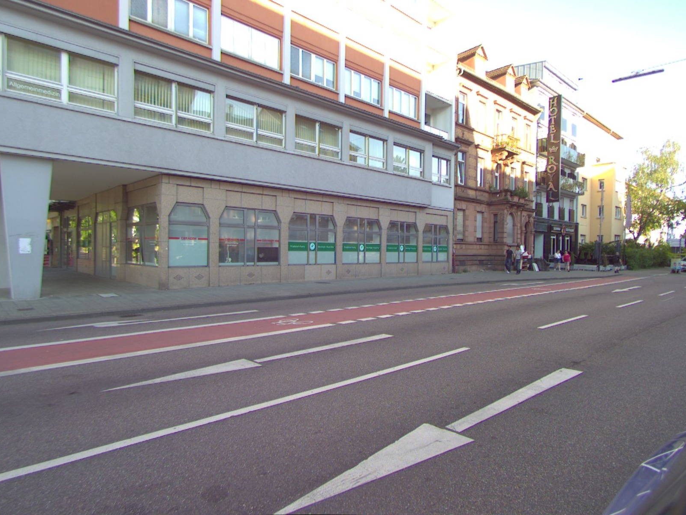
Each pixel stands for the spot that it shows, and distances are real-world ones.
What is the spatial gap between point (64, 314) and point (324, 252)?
12.1 metres

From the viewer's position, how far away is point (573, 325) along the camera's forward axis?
9187 millimetres

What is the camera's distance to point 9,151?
442 inches

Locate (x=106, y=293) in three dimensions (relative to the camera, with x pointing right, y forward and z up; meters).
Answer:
(-7.51, 13.04, -1.09)

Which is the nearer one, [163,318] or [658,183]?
[163,318]

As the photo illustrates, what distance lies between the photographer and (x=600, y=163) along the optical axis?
4783cm

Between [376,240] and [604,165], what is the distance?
3648cm

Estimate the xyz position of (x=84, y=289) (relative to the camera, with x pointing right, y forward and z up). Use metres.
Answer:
(-8.68, 13.75, -1.05)

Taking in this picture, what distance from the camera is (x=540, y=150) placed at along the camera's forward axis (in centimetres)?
3773

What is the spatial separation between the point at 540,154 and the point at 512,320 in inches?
1295

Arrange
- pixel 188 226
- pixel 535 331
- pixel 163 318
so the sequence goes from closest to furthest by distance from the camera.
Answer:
1. pixel 535 331
2. pixel 163 318
3. pixel 188 226

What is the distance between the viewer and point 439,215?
27.1 metres

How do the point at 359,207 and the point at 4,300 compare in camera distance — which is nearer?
the point at 4,300

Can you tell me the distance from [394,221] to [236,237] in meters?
10.9

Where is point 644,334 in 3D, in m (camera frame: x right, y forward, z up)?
(5.61, 8.39, -1.37)

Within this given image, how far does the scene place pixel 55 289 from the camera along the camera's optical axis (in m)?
13.8

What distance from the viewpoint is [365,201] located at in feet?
72.4

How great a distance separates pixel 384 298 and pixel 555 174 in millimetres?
28633

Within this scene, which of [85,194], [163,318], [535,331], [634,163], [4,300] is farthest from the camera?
[634,163]

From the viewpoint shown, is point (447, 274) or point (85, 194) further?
point (447, 274)

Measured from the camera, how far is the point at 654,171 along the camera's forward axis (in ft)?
162

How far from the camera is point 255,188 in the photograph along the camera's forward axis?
680 inches

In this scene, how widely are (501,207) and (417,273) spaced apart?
10260 mm
